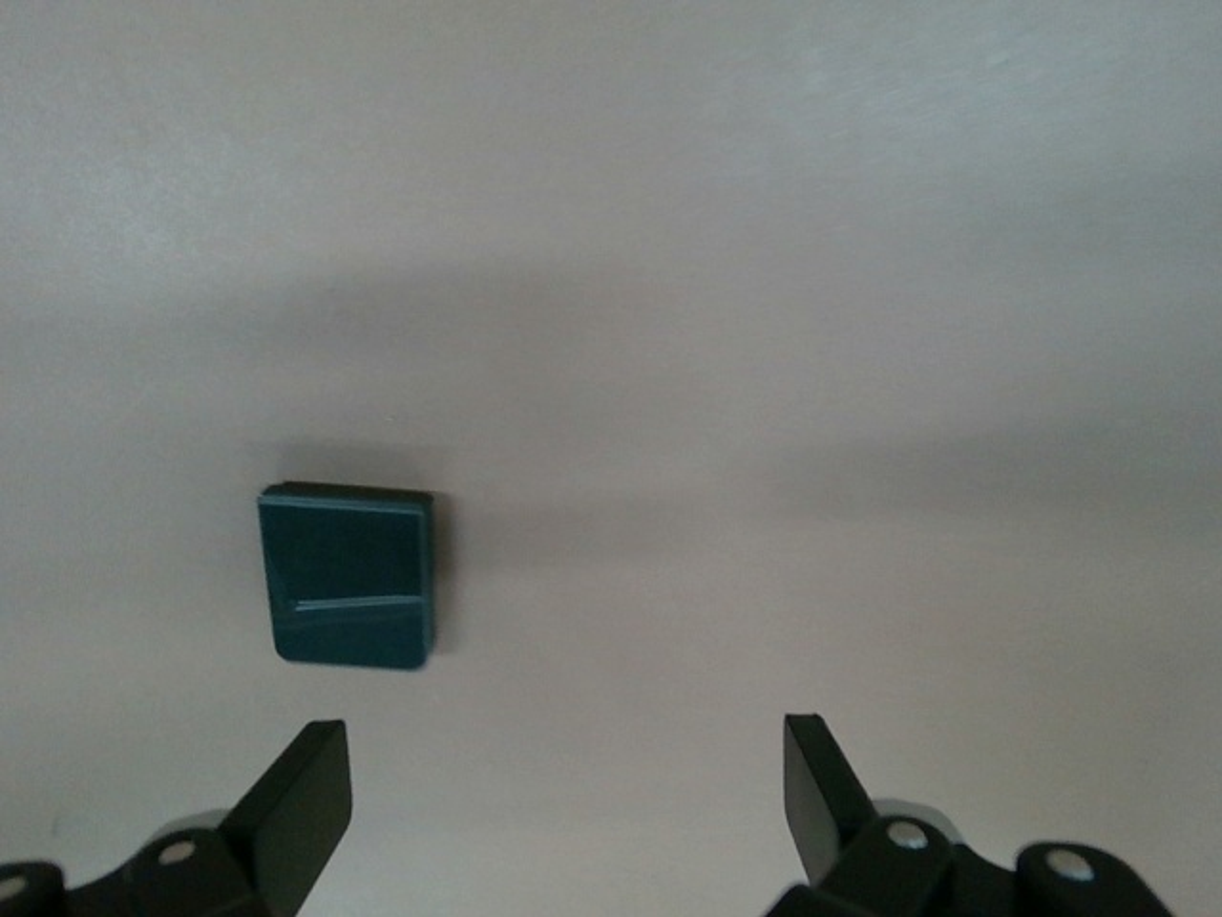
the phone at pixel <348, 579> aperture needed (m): 0.071
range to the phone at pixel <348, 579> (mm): 315
